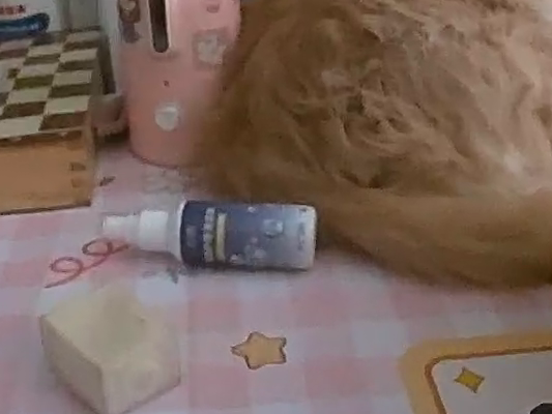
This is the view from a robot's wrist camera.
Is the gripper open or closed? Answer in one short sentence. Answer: The gripper can't be clearly seen in this photo, so I can't tell.
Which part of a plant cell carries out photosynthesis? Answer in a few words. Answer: The chloroplast
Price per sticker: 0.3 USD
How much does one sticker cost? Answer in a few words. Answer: 0.3 USD
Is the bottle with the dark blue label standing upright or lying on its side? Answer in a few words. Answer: Lying on its side
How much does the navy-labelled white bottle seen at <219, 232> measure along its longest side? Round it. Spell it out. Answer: Twelve centimetres.
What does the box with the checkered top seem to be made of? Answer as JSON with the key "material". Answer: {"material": "wood"}
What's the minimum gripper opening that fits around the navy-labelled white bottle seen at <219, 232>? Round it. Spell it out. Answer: Four centimetres.
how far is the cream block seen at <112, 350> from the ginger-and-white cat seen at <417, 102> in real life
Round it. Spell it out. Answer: Twenty-two centimetres.
